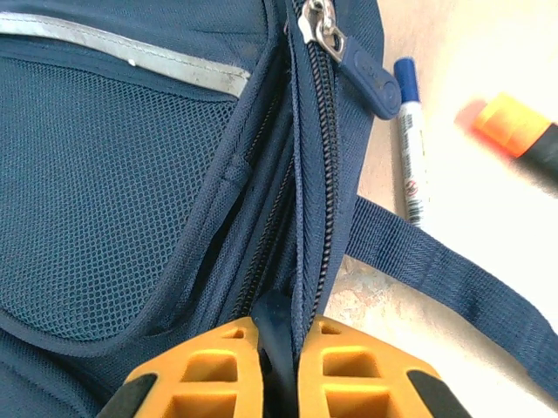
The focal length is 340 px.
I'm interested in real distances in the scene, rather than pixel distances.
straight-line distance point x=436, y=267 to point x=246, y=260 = 0.100 m.
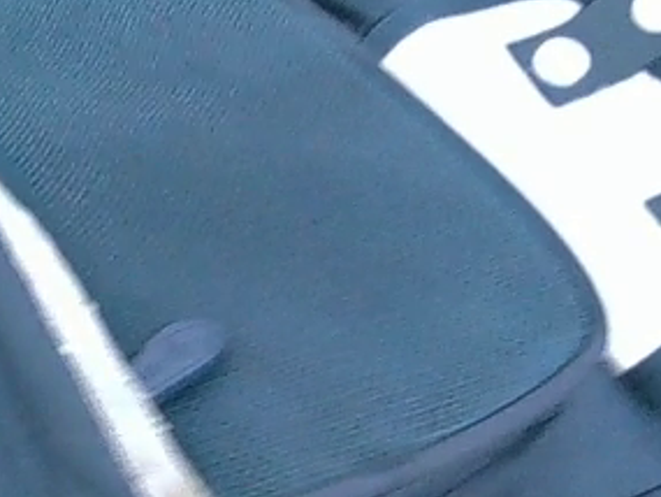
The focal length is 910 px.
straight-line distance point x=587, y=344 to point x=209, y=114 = 0.108 m.
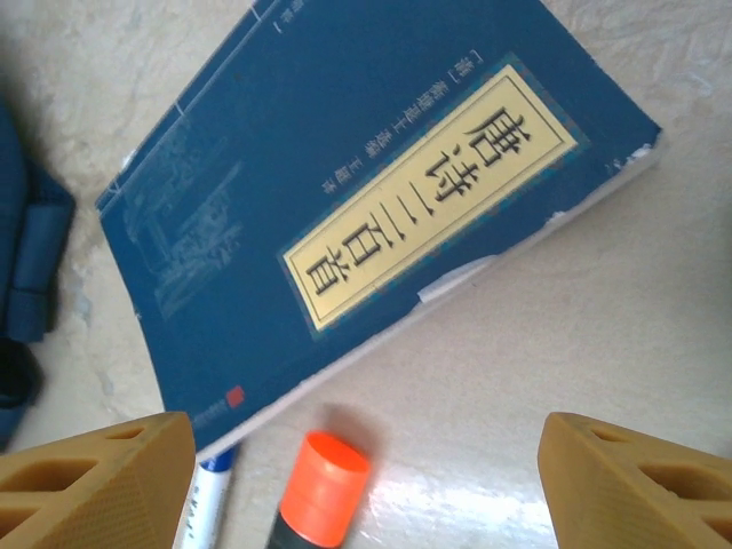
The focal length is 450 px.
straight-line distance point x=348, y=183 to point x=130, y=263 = 0.112 m.
